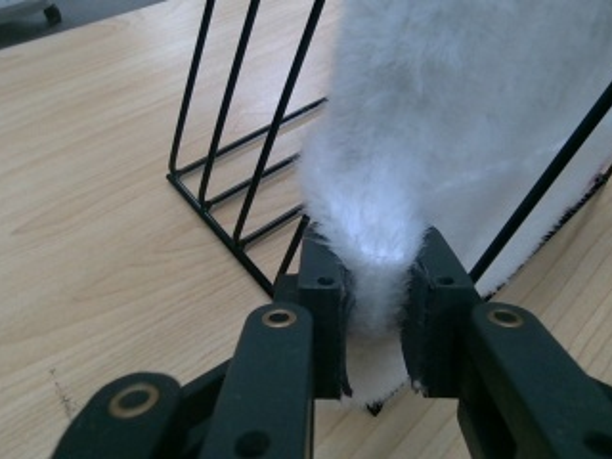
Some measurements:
Which is farther from the spot the photo was taken from, the spot at pixel <505, 209> or the spot at pixel <33, 333>?
Answer: spot at pixel <33, 333>
Which is farther from the spot the photo was taken from, the spot at pixel <173, 316> or the spot at pixel <494, 350>?
Answer: spot at pixel <173, 316>
Which is farther from the spot the photo was taken from, the spot at pixel <222, 33> or the spot at pixel <71, 129>?
Answer: spot at pixel <222, 33>
distance from camera to the spot at pixel <194, 21> in cm? Leave out the unit.
Answer: 34.4
In three-dimensional space, how far apart are the spot at pixel <222, 33> and the spot at pixel <505, 209> in cm? Leave out the unit.
Answer: 28.8
Compute the norm of the vector from the spot at pixel <71, 129> to the spot at pixel <494, 350>. Use cm. Leave out the unit.
Answer: 27.4
